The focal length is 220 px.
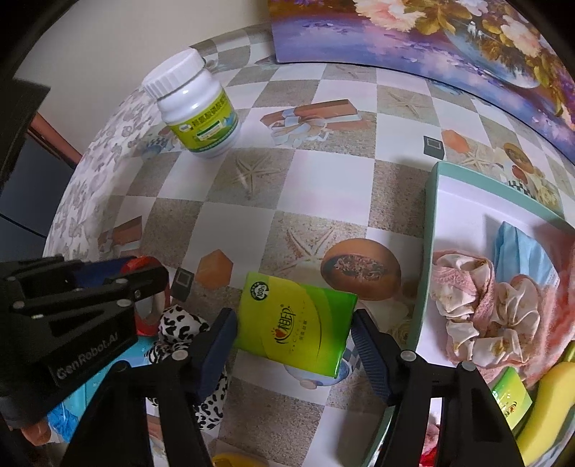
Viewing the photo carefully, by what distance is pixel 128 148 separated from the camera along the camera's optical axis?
0.247m

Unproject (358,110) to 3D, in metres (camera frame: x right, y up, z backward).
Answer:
(0.066, 0.140, -0.177)

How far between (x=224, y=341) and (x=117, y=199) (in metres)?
0.252

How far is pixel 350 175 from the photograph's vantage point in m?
0.158

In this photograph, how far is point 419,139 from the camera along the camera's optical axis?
0.510ft

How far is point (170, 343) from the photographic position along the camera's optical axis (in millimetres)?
123

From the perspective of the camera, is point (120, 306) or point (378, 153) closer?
point (120, 306)

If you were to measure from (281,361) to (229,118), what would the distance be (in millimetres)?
192

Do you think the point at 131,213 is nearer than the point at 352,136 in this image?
No

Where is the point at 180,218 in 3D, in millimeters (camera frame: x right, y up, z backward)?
(-99, 31, -177)

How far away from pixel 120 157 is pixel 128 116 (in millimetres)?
156

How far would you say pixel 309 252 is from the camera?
14.7 cm

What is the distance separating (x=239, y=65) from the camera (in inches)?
10.04

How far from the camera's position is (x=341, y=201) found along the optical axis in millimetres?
153

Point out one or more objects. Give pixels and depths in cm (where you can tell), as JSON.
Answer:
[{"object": "tray", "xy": [429, 223], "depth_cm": 11.4}, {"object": "table", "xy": [323, 187], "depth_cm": 15.9}, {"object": "blue face mask", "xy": [520, 251]}, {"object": "green tissue pack", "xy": [300, 325], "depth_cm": 11.0}, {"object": "leopard-print cloth", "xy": [179, 334], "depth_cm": 12.4}, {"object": "white pill bottle", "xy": [196, 111], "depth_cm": 13.4}]

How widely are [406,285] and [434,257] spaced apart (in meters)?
0.026

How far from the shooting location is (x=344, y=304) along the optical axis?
108mm

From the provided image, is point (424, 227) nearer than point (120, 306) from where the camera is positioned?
No
